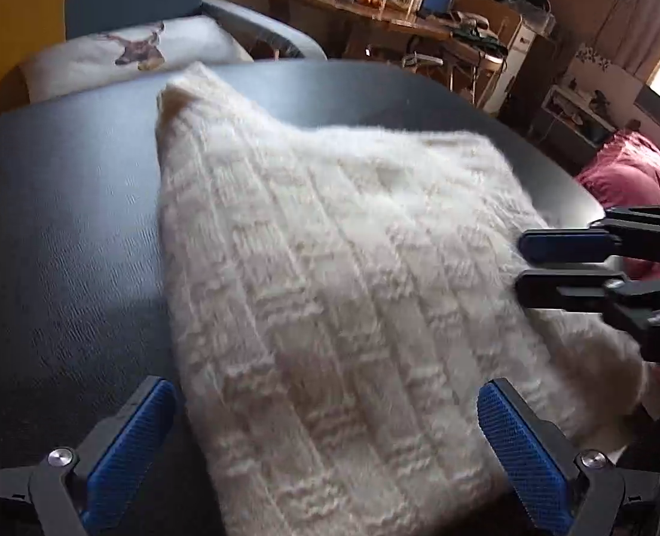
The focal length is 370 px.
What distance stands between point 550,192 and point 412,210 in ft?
1.301

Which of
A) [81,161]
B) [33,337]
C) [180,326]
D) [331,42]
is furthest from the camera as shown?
[331,42]

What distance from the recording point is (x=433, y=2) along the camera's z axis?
147.0 cm

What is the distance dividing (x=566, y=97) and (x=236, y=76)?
2597mm

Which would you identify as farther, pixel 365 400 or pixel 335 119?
pixel 335 119

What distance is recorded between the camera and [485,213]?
0.183 m

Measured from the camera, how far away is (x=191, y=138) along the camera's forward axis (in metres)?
0.163

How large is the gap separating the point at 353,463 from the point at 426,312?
0.061 meters

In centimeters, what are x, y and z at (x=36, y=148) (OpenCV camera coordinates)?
(-28.2, -11.5, 25.4)

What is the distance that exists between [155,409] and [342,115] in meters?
0.389

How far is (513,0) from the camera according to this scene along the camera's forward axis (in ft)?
5.372

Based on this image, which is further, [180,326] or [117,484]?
[180,326]

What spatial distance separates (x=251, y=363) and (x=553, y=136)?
9.290 feet

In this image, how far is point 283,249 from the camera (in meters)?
0.132

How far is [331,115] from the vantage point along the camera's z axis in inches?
15.97

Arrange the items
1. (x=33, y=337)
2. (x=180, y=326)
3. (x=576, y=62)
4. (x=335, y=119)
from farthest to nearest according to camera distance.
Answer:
(x=576, y=62), (x=335, y=119), (x=33, y=337), (x=180, y=326)

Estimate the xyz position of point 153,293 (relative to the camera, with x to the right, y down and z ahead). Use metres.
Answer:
(-0.105, 0.015, 0.199)

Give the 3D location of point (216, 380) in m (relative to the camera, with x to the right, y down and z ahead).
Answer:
(-0.037, 0.036, 0.111)

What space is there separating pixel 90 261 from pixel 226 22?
83.3 cm

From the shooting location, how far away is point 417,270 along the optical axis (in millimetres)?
141

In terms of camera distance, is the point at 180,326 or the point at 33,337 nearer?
the point at 180,326

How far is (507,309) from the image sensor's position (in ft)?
0.486

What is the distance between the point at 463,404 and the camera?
125mm
